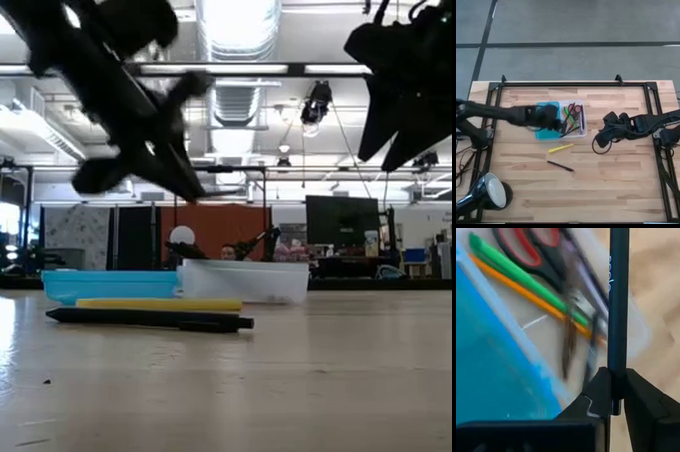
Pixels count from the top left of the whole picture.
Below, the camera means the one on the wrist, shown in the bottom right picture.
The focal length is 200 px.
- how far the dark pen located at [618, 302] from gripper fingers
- ~4.0cm
